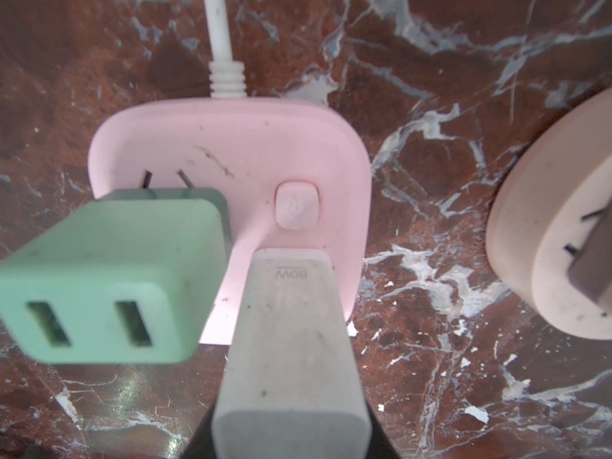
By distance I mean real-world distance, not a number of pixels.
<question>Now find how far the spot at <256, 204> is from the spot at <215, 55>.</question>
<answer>The distance is about 5.1 cm.</answer>
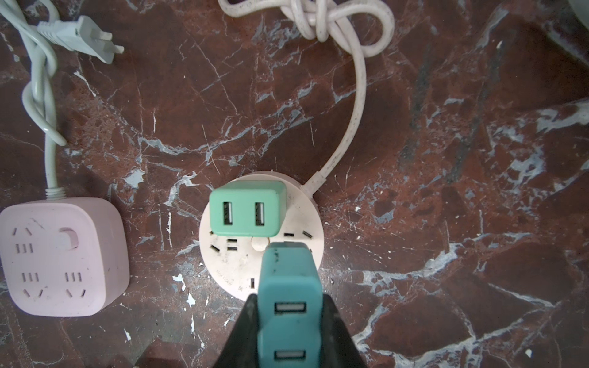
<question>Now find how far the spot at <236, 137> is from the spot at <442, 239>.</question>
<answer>The distance is about 20.0 cm.</answer>
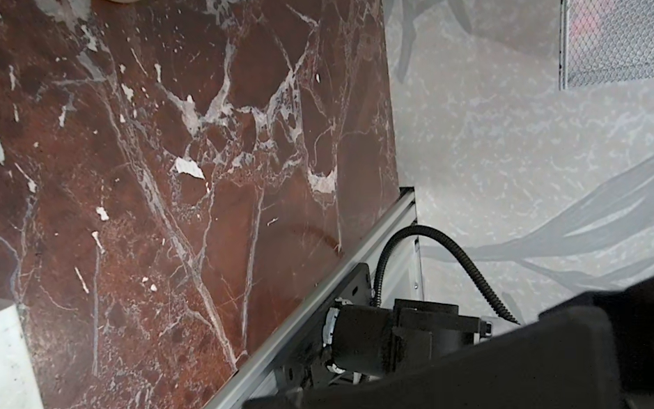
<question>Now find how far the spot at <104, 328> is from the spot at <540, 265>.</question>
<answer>The distance is about 61.7 cm.</answer>
